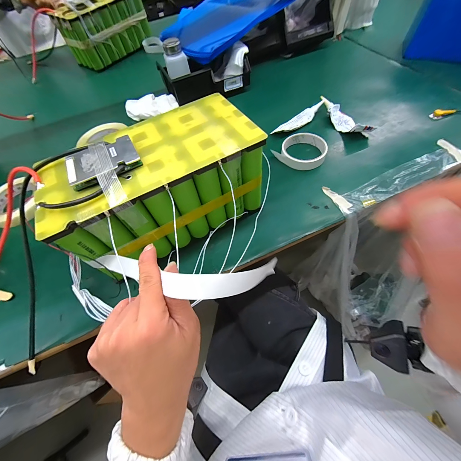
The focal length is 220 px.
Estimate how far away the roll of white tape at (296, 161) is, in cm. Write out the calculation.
Edges: (270, 150), (328, 150)
Real span ≈ 11.6 cm
Span in pixels = 328 - 270 = 58 px
Distance = focal length * real span / span in pixels = 220 * 11.6 / 58 = 44.0 cm
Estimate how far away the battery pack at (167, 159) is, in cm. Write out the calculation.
Edges: (36, 240), (265, 132)
Real span ≈ 38.2 cm
Span in pixels = sqrt((265 - 36)^2 + (240 - 132)^2) = 253 px
Distance = focal length * real span / span in pixels = 220 * 38.2 / 253 = 33.2 cm
